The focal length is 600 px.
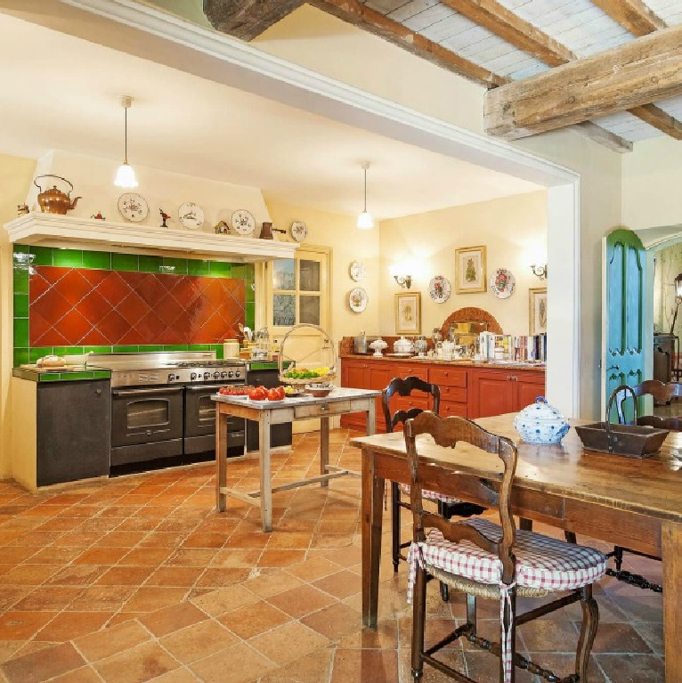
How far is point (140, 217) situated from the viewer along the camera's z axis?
5742 mm

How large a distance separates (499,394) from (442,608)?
3.57 metres

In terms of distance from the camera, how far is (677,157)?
4.99 metres

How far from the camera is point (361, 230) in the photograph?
27.6 feet

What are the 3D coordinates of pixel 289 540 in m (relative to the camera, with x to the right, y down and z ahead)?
(-0.33, 1.29, 3.88)

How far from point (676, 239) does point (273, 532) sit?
4.38 m

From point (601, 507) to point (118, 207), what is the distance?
5.02 meters

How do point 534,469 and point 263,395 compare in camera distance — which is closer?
point 534,469

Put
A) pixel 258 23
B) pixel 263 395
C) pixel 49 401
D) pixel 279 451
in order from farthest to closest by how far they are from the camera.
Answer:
pixel 279 451
pixel 49 401
pixel 263 395
pixel 258 23

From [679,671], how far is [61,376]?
4737mm

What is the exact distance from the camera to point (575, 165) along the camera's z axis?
15.5ft

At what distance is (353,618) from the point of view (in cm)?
283

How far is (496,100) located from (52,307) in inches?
173

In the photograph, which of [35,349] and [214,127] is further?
[35,349]

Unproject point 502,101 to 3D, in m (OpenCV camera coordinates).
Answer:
(1.04, -1.55, 3.85)

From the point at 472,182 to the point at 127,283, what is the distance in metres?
3.81

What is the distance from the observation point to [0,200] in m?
5.46

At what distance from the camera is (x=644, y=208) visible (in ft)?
17.1

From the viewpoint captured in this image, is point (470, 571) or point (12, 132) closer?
point (470, 571)

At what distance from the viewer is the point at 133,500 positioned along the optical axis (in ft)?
15.7

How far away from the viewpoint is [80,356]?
5.89 m

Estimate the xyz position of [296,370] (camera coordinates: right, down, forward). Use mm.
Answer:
(-341, 227, 4633)

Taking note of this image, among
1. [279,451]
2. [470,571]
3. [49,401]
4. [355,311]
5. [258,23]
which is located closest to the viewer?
[470,571]
